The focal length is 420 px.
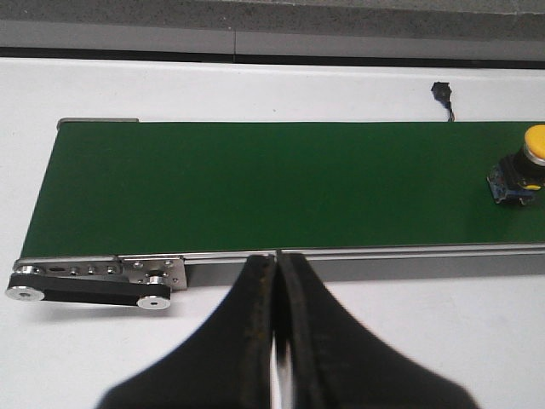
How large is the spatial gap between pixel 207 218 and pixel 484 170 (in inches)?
10.76

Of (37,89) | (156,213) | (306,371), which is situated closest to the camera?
(306,371)

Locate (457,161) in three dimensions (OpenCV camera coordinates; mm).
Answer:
(184, -24, 420)

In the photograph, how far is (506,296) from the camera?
0.415 meters

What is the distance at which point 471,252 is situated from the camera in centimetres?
37.2

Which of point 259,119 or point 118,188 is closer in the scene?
point 118,188

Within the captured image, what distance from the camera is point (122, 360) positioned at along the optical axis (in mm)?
355

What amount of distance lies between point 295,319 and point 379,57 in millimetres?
588

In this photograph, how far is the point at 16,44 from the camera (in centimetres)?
56.6

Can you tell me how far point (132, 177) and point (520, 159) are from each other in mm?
343

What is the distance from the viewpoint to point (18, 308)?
0.374 meters

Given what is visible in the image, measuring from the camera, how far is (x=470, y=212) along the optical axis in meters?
0.384

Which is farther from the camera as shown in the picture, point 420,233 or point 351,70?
point 351,70

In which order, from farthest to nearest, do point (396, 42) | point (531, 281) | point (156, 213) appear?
point (396, 42), point (531, 281), point (156, 213)

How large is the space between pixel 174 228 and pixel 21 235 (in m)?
0.176

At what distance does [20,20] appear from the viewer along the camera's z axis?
1.740ft

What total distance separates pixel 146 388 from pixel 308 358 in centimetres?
2.5

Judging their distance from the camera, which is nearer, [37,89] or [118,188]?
[118,188]

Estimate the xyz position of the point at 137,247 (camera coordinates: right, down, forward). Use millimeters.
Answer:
(-111, 51, 342)

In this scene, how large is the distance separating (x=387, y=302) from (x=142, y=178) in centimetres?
25.9

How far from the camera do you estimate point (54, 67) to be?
1.833 feet

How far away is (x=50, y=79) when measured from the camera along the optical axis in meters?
0.545

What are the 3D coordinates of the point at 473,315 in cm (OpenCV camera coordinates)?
(19.1, 12.4, 40.1)
